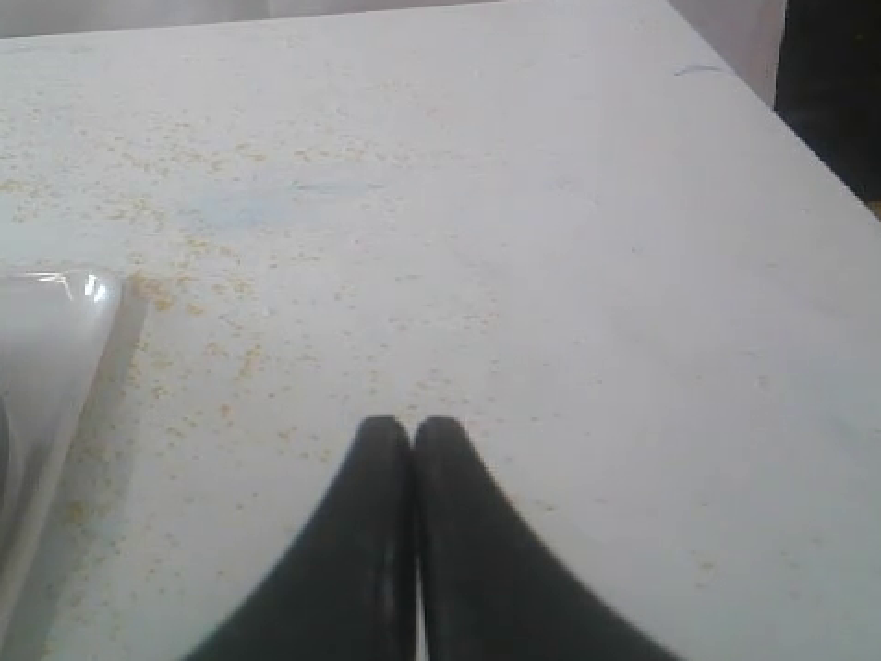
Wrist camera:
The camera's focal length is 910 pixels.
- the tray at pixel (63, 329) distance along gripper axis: 269 mm
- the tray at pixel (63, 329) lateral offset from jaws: left by 145 mm
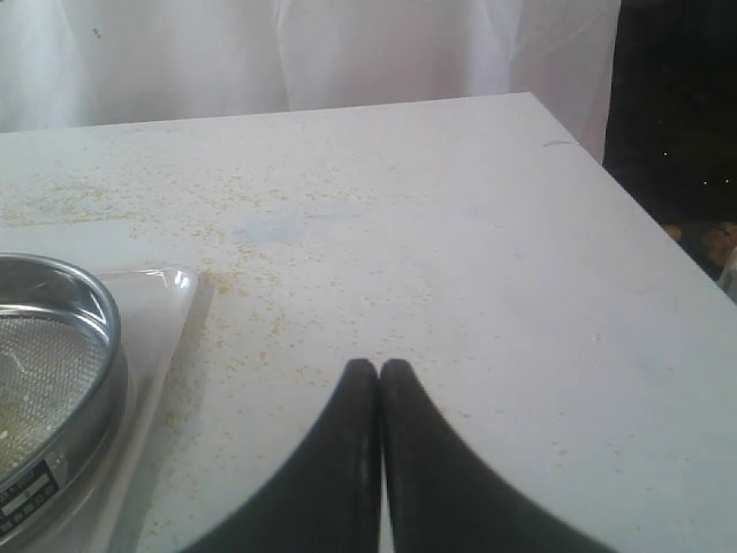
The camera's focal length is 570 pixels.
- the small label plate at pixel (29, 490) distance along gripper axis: 93 mm
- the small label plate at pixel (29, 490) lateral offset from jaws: left by 144 mm
